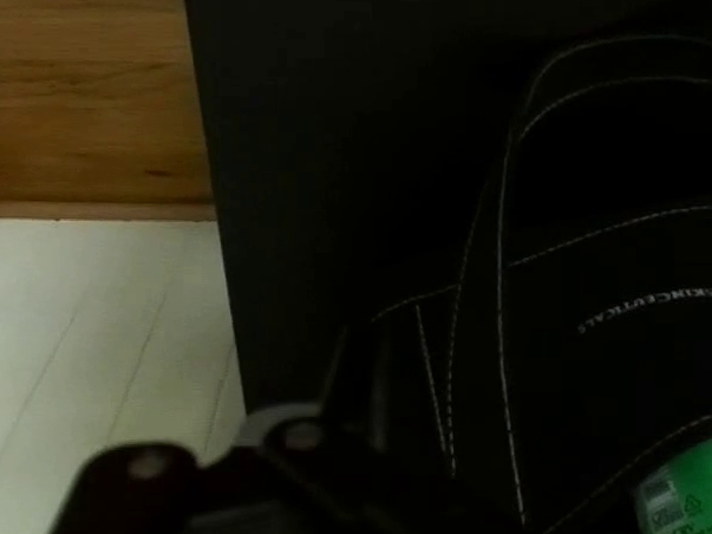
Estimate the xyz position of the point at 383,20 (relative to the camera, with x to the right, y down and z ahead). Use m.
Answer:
(0.016, -0.141, 0.496)

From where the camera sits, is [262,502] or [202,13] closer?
[262,502]

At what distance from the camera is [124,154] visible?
1.036 m

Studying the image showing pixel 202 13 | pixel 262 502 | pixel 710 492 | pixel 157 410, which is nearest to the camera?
pixel 262 502

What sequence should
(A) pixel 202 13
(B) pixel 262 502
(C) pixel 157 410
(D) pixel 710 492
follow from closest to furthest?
(B) pixel 262 502 < (D) pixel 710 492 < (A) pixel 202 13 < (C) pixel 157 410

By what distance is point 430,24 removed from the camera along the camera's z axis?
495mm

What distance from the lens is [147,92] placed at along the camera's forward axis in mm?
991

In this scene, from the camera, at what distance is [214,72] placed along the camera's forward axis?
1.696ft

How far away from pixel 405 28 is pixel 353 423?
40.5 centimetres

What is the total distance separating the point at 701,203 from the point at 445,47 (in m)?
0.182

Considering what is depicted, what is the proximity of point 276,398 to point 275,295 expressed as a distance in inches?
3.88

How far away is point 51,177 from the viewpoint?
1.062 m

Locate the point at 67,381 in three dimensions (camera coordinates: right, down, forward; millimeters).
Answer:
(-260, 104, 827)

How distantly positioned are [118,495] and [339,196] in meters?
0.461

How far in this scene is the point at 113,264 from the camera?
3.235 ft

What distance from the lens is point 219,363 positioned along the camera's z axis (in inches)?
33.13

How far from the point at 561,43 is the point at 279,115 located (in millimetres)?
174

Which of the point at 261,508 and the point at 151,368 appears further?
the point at 151,368

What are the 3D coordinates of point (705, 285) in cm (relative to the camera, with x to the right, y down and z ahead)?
(18.1, 1.0, 43.2)

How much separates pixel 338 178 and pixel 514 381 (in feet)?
0.613

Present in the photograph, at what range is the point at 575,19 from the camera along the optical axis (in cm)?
48.8

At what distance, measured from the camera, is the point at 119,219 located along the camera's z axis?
106.5 centimetres
